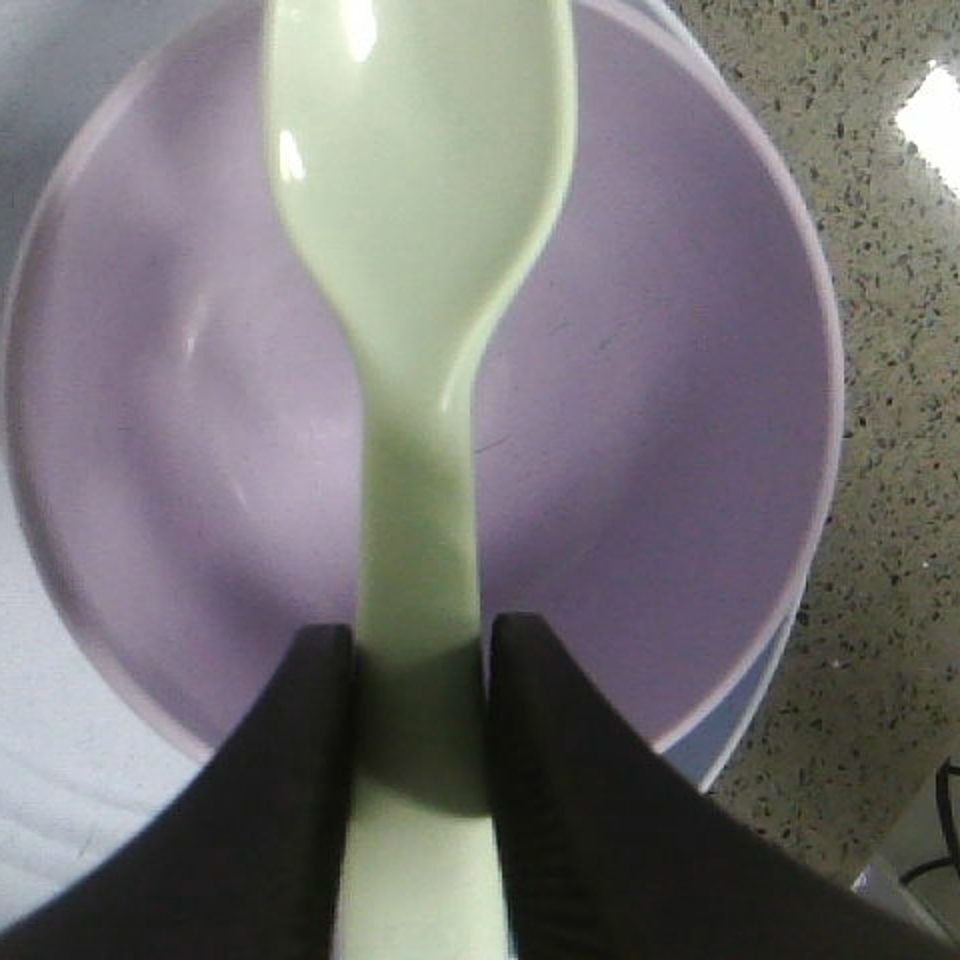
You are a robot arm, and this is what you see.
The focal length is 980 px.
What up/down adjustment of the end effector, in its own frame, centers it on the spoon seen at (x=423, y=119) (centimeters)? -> You'd move 6 centimeters up.
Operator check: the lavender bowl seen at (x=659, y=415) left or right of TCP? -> Going by the photo, right.
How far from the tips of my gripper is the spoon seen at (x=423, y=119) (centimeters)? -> Close to 7 centimeters.
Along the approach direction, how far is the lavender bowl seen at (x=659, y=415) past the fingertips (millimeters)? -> 71 millimeters in the pointing direction.
